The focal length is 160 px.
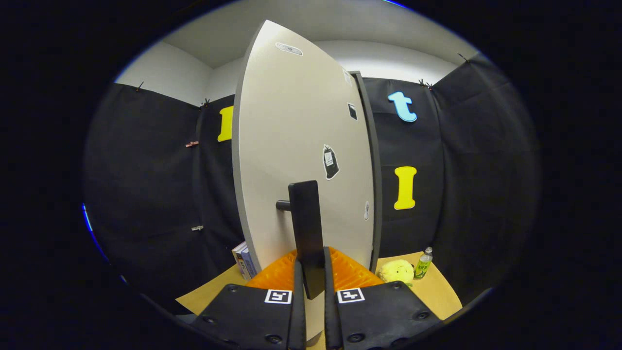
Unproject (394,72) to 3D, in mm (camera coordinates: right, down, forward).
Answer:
(635, -994, 856)

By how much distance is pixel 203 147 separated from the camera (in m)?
0.86

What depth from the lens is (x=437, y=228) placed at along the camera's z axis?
874 millimetres

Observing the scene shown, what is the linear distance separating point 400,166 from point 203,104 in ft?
4.92

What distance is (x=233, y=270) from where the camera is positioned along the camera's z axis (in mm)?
689

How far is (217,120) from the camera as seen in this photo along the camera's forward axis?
0.85 metres

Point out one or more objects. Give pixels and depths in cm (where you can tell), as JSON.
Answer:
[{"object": "tall pale cabinet door", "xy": [297, 146]}, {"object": "small green bottle", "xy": [423, 263], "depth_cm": 47.2}, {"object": "black upright bar handle", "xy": [307, 233]}, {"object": "tan tabletop", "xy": [437, 292]}, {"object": "yellow plush toy", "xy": [397, 270], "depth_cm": 53.1}]

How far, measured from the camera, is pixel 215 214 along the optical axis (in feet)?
2.80

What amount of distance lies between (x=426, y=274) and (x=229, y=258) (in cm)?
117.0

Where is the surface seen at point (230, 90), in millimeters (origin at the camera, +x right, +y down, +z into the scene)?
(-647, -800, 907)

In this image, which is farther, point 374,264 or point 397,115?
point 397,115

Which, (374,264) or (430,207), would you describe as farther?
(430,207)

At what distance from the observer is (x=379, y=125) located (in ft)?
2.92

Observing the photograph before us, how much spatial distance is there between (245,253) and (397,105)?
1291 millimetres

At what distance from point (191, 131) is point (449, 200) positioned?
184.4 cm

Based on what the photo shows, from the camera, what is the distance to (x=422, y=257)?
1.607 ft

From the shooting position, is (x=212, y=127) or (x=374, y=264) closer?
(x=374, y=264)

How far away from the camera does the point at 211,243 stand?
32.60 inches
